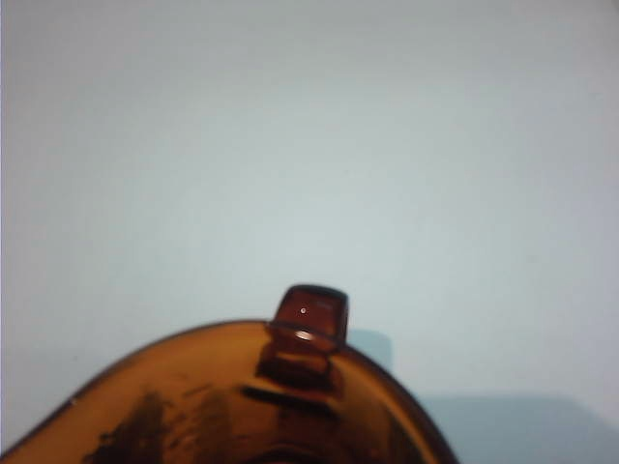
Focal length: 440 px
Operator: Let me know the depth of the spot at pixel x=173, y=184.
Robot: 18.6 centimetres
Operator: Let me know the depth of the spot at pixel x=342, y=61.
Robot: 21.8 centimetres
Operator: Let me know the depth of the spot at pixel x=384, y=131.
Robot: 18.5 centimetres
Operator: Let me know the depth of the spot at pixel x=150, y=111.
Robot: 21.8 centimetres
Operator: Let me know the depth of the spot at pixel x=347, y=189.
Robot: 16.9 centimetres
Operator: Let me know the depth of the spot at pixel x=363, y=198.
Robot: 16.5 centimetres
